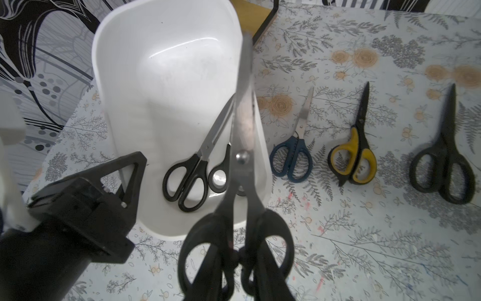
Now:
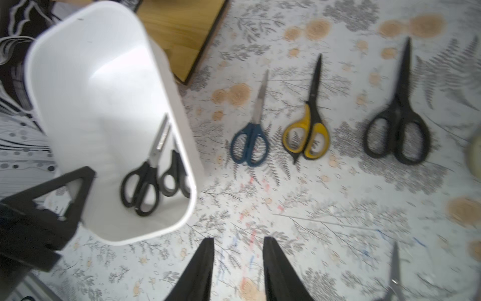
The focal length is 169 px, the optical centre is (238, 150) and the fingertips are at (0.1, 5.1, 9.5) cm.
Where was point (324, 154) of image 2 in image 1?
[370, 180]
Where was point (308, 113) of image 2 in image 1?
[356, 137]
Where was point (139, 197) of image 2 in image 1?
[184, 191]
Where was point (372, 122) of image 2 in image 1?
[418, 156]
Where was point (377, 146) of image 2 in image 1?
[422, 180]
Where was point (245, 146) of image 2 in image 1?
[287, 159]
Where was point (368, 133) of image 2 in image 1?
[415, 166]
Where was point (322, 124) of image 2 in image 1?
[370, 150]
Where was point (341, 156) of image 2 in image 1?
[386, 185]
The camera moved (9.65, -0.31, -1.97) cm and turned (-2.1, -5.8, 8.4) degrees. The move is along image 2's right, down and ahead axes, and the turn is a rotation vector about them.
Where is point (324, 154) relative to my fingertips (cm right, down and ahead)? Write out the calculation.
In image 1: (370, 180)
Lens distortion: small
Without the rotation = (370, 180) rotated by (2.1, 5.8, -8.4) degrees = (402, 154)
Disparity in x = 402 - 324 = 78 px
Pixels from centre = 402 - 238 = 164 px
Depth = (focal length · move right - pixels from centre · move ahead) / disparity = (169 · 9.65 - 164 · (-1.97)) / 78 = (1630.85 - (-323.08)) / 78 = 1953.93 / 78 = 25.1 cm
Right of the camera = (x - centre x) · depth / focal length = (324 - 238) · 25.1 / 169 = 12.8 cm
Down from the camera = (y - centre y) · depth / focal length = (154 - 150) · 25.1 / 169 = 0.6 cm
Offset = (right, down, depth) - fingertips = (12.8, 0.6, 25.1) - (0.1, 5.1, 9.5) = (12.7, -4.5, 15.6) cm
Is that point where the fingertips would close? no
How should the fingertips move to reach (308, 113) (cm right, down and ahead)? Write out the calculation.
In image 1: (356, 137)
Lens distortion: small
Without the rotation = (356, 137) rotated by (2.1, 5.8, -8.4) degrees = (380, 110)
Disparity in x = 380 - 308 = 72 px
Pixels from centre = 380 - 238 = 142 px
Depth = (focal length · move right - pixels from centre · move ahead) / disparity = (169 · 9.65 - 142 · (-1.97)) / 72 = (1630.85 - (-279.74)) / 72 = 1910.59 / 72 = 26.5 cm
Right of the camera ≈ 11.1 cm
Down from the camera ≈ -5.5 cm
Offset = (right, down, depth) - fingertips = (11.1, -5.5, 26.5) - (0.1, 5.1, 9.5) = (11.0, -10.6, 17.0) cm
Is that point where the fingertips would close? no
